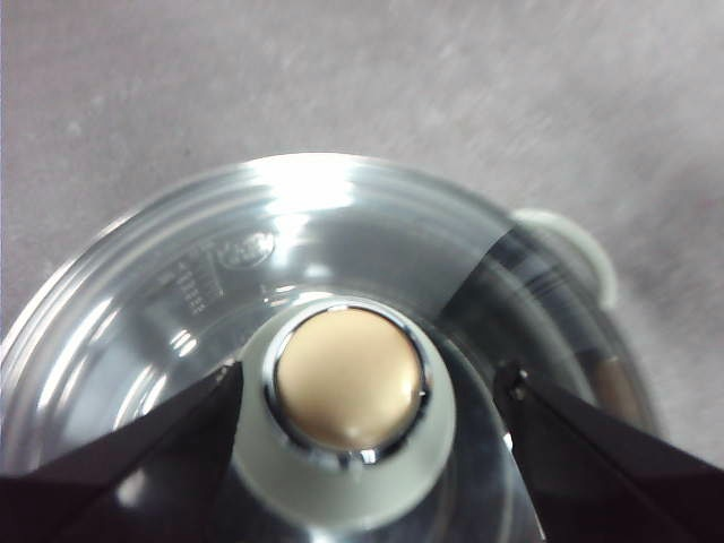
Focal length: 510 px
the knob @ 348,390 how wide ~4.0 cm.
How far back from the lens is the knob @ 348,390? ~13.7 cm.
